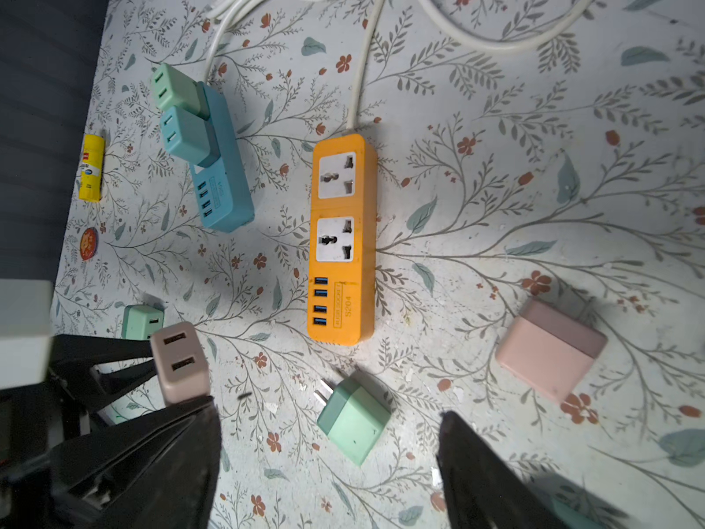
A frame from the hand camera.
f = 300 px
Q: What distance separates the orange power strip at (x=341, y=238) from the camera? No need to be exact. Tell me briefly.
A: About 239 millimetres from the camera.
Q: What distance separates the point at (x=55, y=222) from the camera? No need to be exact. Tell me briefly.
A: About 506 millimetres from the camera.
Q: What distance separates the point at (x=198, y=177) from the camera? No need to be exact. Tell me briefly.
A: About 312 millimetres from the camera.
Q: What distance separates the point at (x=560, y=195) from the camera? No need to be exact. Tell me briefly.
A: About 209 millimetres from the camera.
